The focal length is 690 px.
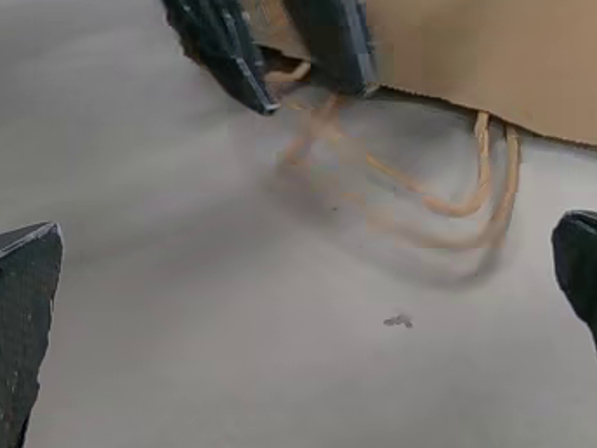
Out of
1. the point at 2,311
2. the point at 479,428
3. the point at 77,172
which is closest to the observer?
the point at 2,311

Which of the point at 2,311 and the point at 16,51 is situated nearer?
the point at 2,311

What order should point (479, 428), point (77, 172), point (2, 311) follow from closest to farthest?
point (2, 311) → point (479, 428) → point (77, 172)

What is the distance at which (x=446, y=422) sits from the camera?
6.95 inches

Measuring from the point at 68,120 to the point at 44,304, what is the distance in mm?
184

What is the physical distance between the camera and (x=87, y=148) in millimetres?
247

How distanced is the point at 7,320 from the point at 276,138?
17.4cm

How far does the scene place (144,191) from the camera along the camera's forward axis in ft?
0.761

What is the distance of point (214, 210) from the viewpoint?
226 mm

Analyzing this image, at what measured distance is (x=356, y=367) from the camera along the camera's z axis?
18.9 centimetres

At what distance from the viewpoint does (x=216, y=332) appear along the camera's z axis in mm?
197

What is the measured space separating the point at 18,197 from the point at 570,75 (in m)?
0.199

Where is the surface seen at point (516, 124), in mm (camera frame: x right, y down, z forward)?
(77, -36, 247)

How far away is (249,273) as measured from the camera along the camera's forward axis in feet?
0.689

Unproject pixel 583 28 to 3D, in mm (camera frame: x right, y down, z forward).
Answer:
(103, -71, 249)

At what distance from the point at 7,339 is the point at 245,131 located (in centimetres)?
17.7

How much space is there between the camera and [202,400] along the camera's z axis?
18.3 cm

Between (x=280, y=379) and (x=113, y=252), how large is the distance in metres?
0.069

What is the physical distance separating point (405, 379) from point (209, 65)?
11.2cm

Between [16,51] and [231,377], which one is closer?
[231,377]

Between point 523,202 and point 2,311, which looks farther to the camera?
point 523,202

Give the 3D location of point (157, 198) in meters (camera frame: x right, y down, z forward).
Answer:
(-0.048, -0.009, 0.230)

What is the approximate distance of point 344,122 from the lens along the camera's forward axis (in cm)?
25.1
